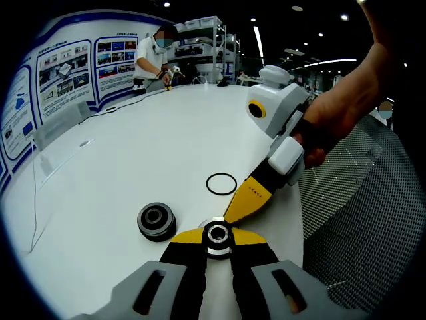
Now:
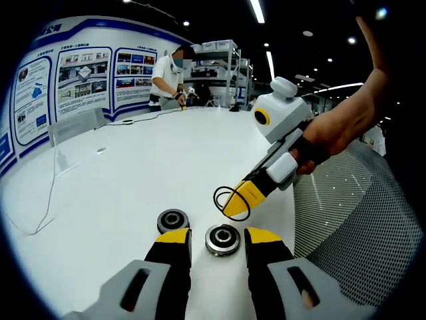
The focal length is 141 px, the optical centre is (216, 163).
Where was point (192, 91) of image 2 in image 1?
[177, 70]
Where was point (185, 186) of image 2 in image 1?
[171, 172]
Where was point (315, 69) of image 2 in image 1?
[305, 43]
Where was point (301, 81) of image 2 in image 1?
[291, 54]
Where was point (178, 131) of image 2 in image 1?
[163, 112]
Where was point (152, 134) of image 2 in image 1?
[136, 118]
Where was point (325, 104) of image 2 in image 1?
[316, 78]
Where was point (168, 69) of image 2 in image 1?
[151, 51]
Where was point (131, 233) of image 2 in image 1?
[116, 237]
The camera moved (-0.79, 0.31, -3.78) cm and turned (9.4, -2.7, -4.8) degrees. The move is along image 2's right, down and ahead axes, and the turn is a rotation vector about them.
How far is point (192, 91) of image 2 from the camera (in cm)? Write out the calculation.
Same point in image 1: (177, 70)
Lens distortion: too large to triangulate
Depth by eye ≈ 150.3 cm
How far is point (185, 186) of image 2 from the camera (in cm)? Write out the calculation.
Same point in image 1: (171, 172)
Lens distortion: small
Without the rotation = (171, 172) rotated by (-9.4, 2.7, 4.8) degrees = (176, 192)
Disparity in x = 176 − 185 = -9 px, too small to triangulate
Depth by eye ≈ 26.2 cm
